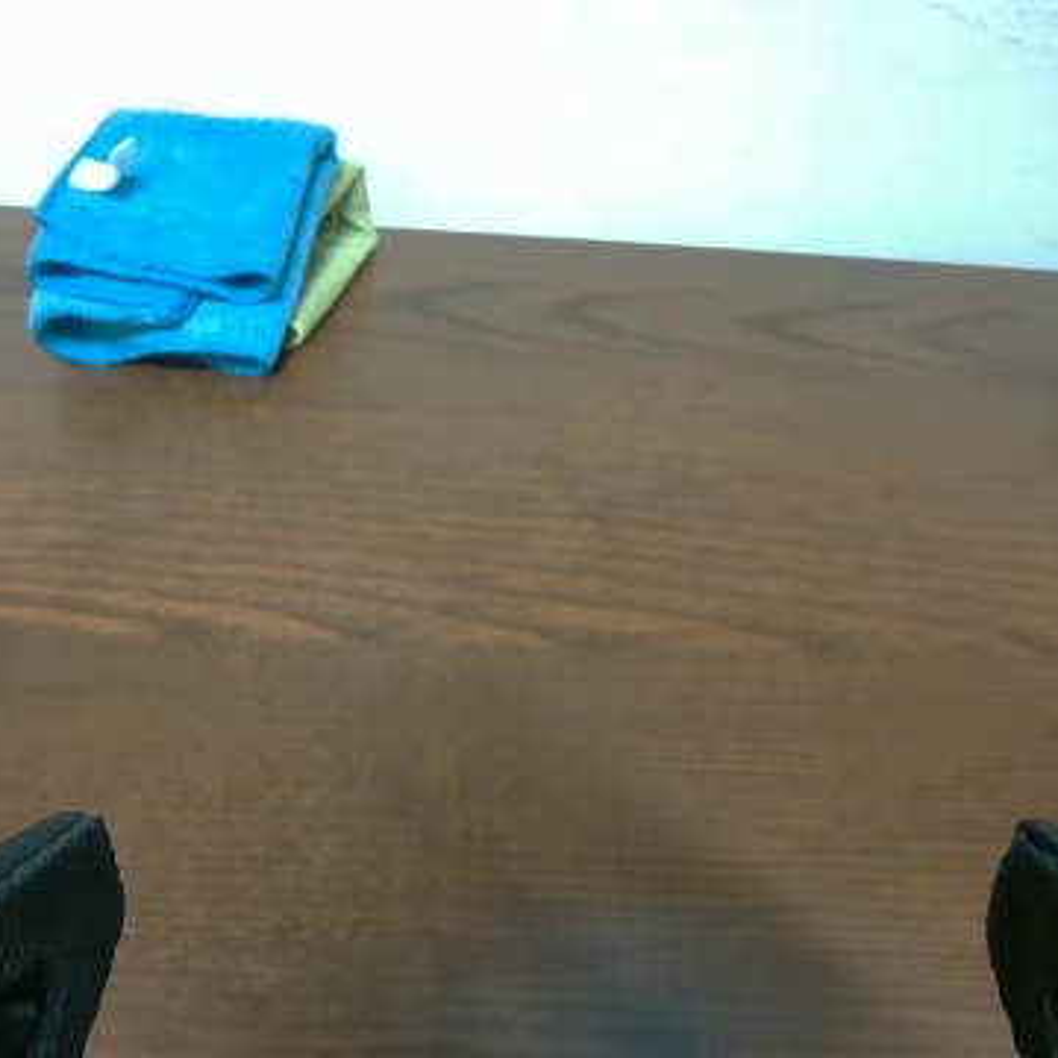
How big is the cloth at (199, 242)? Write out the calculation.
Physical span ≈ 17.4 cm
Endpoints: (38, 233), (370, 252)
Span in pixels = √((370 - 38)² + (252 - 233)²) = 333 px
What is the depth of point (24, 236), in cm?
55.7
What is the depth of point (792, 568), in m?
0.374
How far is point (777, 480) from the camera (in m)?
0.420
